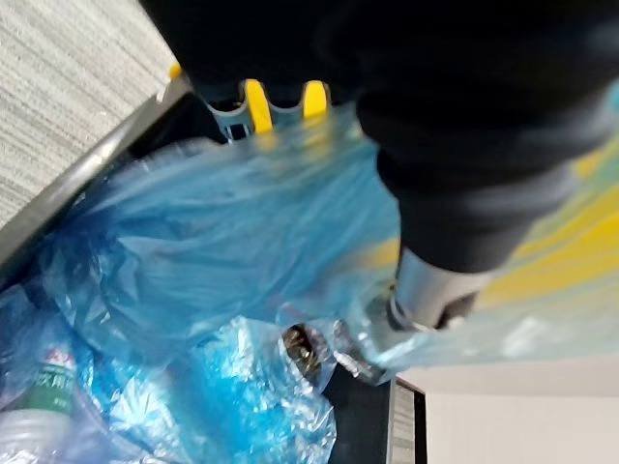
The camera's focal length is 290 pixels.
> Which is more close to camera, the point at (431, 292) or the point at (393, 320)?
The point at (431, 292).
> Between the point at (393, 320) and the point at (127, 78), what's the distance?
666 millimetres.
> Assess if the point at (127, 78) is at a larger distance from the camera than the point at (454, 310). (Y/N)
Y.
